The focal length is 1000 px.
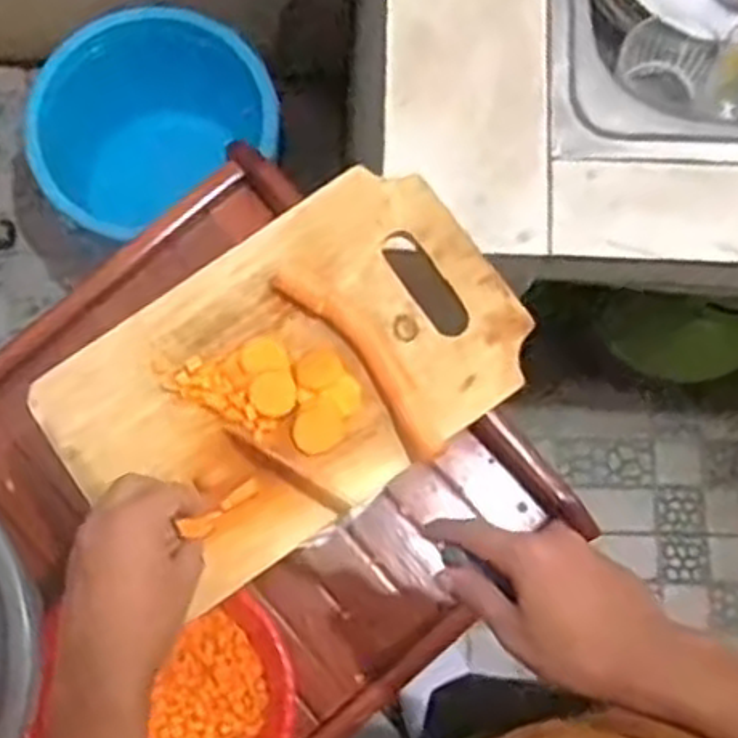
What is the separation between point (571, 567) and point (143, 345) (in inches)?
11.79

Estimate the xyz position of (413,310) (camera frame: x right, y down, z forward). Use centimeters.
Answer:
(2.6, -3.7, 65.8)

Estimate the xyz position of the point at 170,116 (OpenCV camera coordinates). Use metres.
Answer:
(-0.250, -0.313, 1.240)

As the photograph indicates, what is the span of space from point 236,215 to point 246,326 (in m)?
0.261

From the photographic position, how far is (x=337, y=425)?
625mm

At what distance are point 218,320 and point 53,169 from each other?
2.168ft

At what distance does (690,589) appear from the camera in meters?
1.439

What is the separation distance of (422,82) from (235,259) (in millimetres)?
265

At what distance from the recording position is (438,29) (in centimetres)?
83.0

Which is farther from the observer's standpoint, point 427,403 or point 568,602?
point 427,403

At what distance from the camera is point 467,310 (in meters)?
0.661

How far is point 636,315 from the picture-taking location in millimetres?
1443

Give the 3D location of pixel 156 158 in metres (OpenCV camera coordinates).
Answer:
(-0.271, -0.265, 1.251)

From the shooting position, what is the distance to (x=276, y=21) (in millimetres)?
1338

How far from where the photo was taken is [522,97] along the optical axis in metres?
0.828

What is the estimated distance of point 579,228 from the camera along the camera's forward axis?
811 mm

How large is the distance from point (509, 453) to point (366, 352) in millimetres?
245

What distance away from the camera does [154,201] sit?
49.72 inches

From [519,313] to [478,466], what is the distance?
0.220 meters
